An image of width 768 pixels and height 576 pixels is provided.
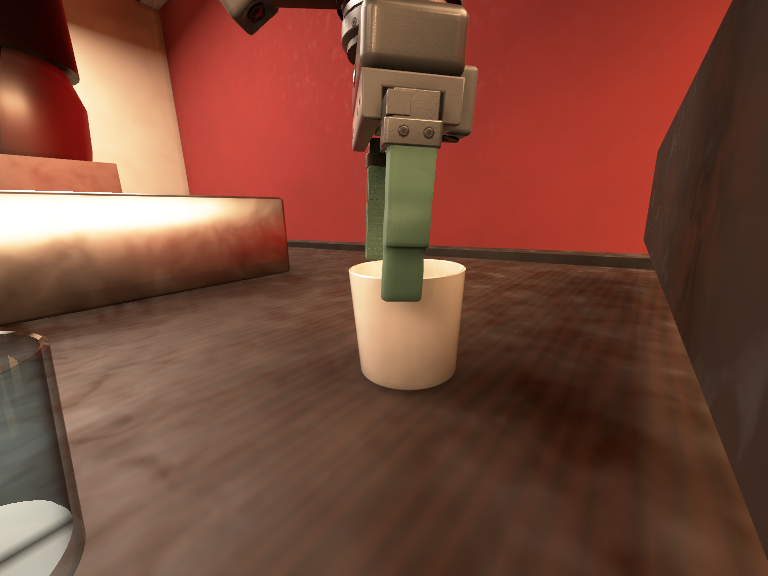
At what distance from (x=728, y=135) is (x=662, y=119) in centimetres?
139.0

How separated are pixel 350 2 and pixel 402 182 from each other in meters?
0.10

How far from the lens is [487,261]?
0.71 m

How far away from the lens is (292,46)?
2.03 meters

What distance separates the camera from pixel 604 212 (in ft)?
4.00

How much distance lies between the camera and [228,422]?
17.6 cm

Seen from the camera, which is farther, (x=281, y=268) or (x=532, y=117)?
(x=532, y=117)

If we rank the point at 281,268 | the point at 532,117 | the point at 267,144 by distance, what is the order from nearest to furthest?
the point at 281,268
the point at 532,117
the point at 267,144

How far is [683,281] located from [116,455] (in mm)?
278

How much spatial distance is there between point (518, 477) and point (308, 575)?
0.294 ft

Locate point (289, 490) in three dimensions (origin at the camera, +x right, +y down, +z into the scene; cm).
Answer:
(-4.0, 8.5, 13.1)

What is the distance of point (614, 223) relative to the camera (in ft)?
3.96

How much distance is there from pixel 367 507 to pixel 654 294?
1.513ft

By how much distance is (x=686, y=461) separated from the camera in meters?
0.14

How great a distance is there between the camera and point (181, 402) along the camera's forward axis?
0.20 meters

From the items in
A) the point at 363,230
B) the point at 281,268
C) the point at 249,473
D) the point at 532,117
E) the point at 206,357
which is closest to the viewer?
the point at 249,473

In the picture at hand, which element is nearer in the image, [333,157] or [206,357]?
[206,357]

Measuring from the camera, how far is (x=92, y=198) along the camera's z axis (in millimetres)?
399

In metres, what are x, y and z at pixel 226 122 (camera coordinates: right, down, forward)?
(-1.348, -1.416, 2.669)

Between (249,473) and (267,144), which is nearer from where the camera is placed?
(249,473)

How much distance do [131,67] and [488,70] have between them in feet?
10.97

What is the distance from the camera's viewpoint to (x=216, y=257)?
1.737ft

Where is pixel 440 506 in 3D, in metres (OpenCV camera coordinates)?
(0.022, 0.086, 0.122)
